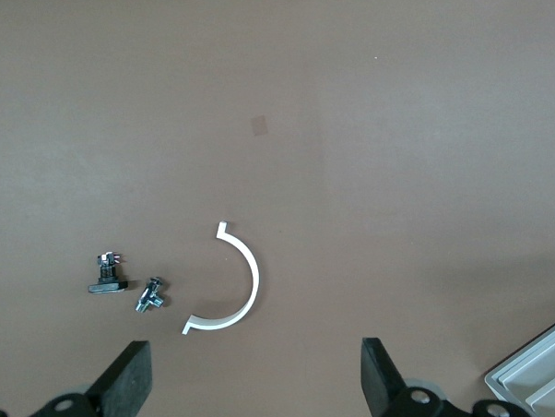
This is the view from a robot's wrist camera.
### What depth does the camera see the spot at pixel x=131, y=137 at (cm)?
57.8 cm.

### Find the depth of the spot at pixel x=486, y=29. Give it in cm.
55.9 cm.

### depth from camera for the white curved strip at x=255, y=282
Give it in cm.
57.8 cm.

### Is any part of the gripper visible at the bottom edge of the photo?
Yes, it is visible.

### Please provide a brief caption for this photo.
Small hardware and a white arc on a plain surface

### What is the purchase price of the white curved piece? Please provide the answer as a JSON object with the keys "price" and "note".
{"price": null, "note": "The price cannot be determined from the photo."}

